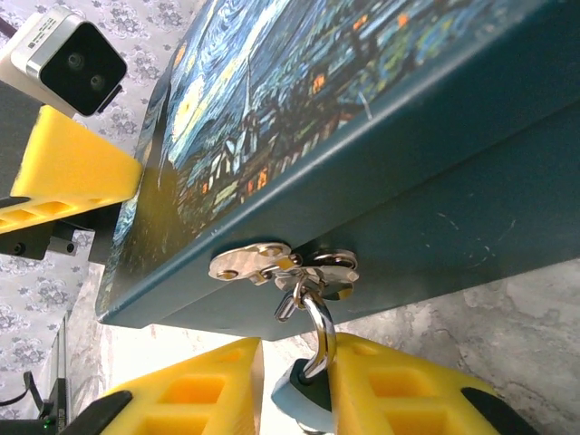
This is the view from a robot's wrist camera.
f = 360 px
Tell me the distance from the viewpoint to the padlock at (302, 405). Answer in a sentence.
It's about 8.9 cm away.

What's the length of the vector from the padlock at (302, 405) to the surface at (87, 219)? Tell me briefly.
Around 19.4 cm, point to point.

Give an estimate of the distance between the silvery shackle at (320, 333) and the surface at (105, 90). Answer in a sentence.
It comes to 20.5 cm.

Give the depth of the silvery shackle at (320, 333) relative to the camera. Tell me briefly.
About 8.2 cm from the camera.

